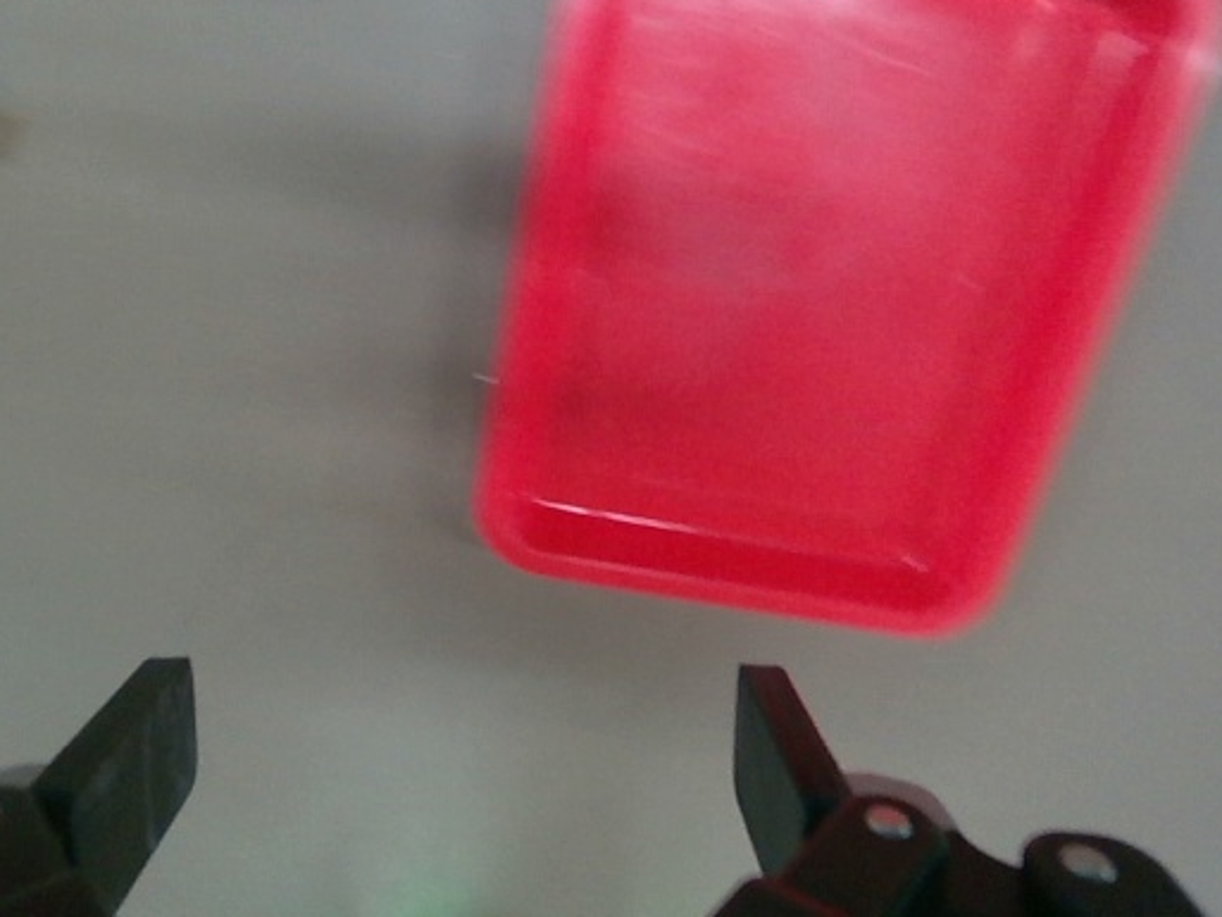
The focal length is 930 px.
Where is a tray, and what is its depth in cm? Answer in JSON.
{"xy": [865, 125], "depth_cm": 41.2}
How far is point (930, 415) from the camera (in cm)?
45.8
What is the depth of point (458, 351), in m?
0.458
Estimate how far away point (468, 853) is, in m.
0.570
